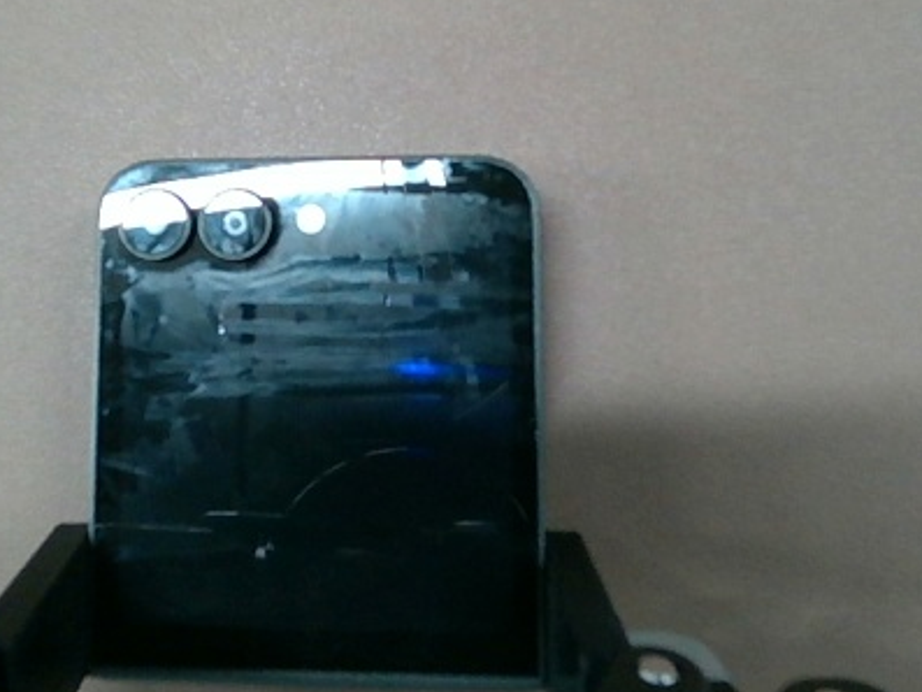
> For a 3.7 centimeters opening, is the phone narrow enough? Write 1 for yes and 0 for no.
0
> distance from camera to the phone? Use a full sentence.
The phone is at a depth of 14.9 centimeters.
